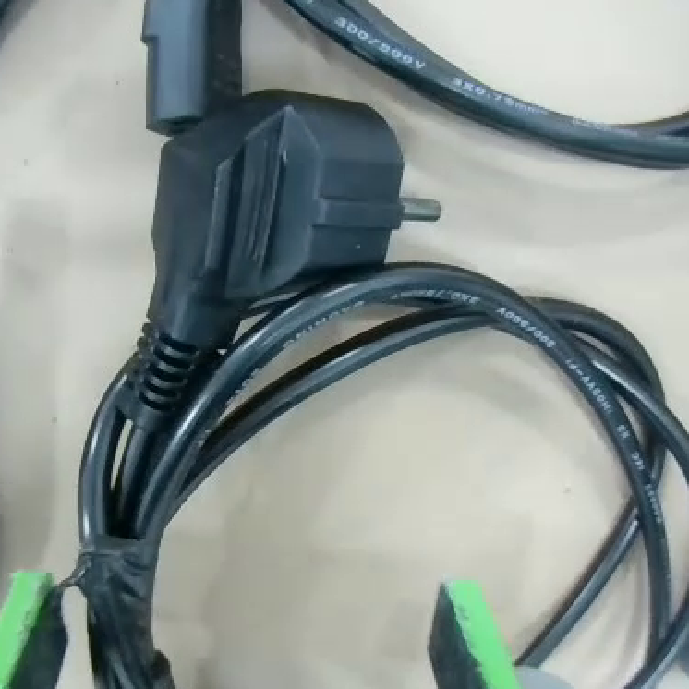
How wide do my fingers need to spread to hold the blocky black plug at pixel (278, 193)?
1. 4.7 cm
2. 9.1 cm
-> 1. 4.7 cm
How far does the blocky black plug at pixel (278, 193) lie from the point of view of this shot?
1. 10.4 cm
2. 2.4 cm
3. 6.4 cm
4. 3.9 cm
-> 1. 10.4 cm
